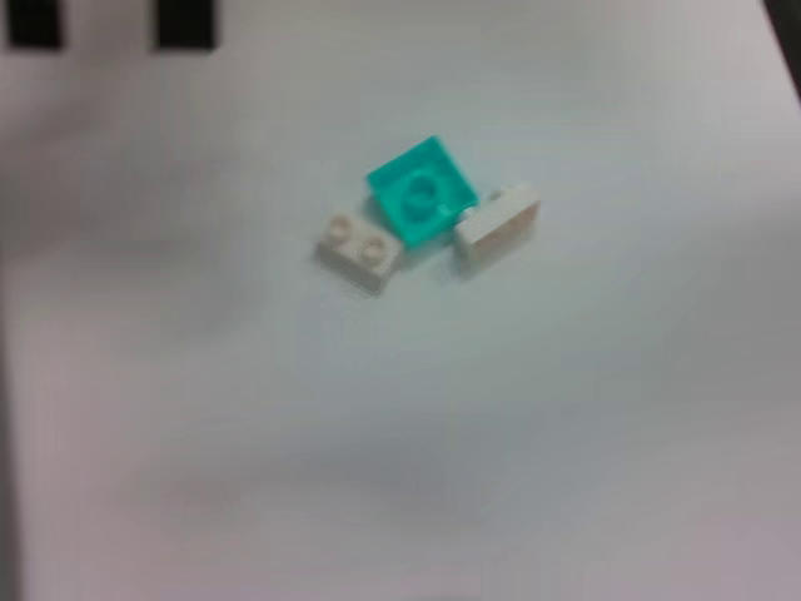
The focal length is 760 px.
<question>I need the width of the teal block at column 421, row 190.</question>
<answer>3.2 cm</answer>
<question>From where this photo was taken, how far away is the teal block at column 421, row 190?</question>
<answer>29.0 cm</answer>
